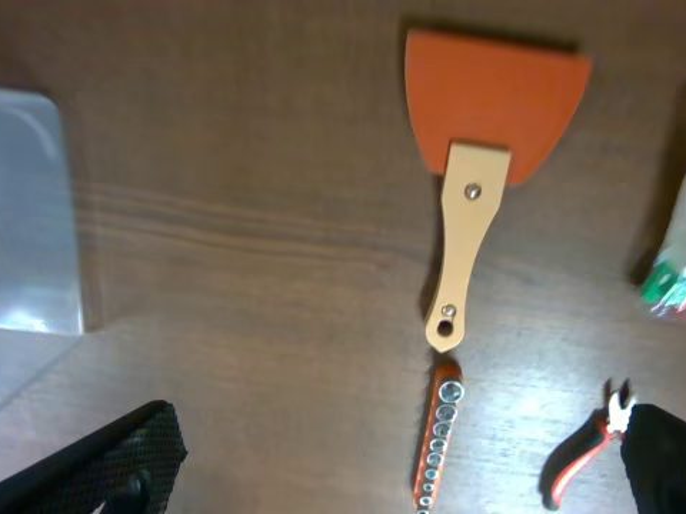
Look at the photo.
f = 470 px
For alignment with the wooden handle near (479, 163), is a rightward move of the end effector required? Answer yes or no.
yes
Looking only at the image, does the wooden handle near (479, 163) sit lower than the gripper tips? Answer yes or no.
No.
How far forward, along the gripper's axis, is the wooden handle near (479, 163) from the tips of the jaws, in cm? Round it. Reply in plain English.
To be level with the wooden handle near (479, 163), the gripper must still advance 19 centimeters.
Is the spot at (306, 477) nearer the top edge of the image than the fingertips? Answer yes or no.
No.
